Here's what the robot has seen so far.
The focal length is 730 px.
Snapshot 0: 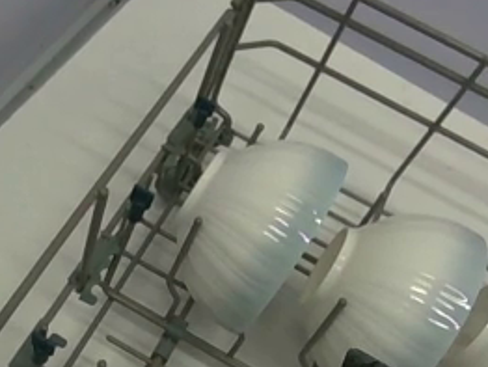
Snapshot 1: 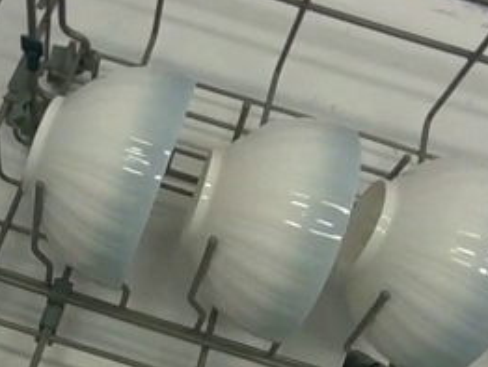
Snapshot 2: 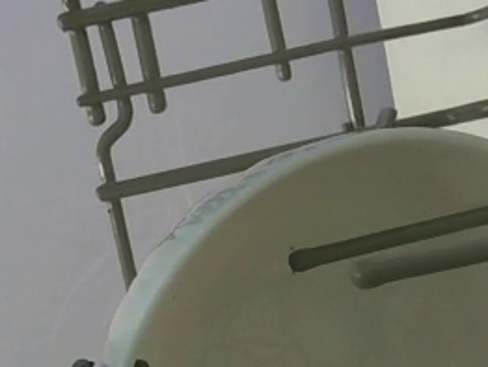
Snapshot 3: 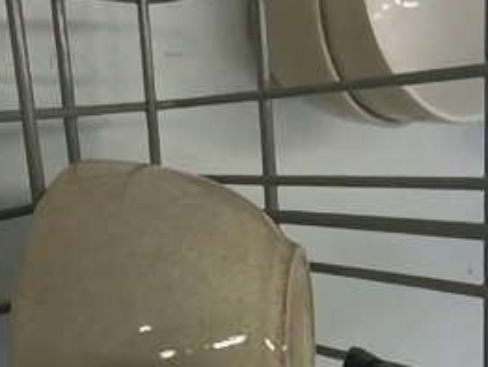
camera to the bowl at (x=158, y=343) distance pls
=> 7 inches
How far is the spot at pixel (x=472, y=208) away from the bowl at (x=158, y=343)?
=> 15 inches
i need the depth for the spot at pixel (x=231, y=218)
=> 8 inches
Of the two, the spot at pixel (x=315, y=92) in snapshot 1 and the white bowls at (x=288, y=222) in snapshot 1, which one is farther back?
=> the spot at pixel (x=315, y=92) in snapshot 1
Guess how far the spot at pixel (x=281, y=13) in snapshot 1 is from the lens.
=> 23 inches
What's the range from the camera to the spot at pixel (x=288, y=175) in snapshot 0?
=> 15 inches
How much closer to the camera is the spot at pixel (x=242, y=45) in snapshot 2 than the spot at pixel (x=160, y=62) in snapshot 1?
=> 3 inches
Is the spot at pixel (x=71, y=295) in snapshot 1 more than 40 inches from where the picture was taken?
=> no
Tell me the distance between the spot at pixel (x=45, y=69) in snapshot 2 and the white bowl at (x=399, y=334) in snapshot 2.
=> 13 inches
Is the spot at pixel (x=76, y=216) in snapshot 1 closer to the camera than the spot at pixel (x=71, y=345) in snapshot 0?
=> yes
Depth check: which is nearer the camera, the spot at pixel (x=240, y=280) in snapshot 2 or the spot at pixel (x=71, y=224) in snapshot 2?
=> the spot at pixel (x=240, y=280) in snapshot 2
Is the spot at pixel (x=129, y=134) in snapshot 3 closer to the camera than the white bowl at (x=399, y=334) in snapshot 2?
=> no
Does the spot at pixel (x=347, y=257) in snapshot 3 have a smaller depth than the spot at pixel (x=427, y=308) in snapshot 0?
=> no
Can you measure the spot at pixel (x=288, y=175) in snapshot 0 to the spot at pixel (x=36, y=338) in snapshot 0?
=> 6 inches
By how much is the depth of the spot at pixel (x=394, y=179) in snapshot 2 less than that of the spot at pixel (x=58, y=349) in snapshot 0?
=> 11 inches
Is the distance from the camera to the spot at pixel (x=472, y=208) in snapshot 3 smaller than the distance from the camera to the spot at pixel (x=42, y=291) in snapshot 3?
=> no
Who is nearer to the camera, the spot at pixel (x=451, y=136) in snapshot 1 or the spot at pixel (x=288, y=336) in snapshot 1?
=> the spot at pixel (x=288, y=336) in snapshot 1
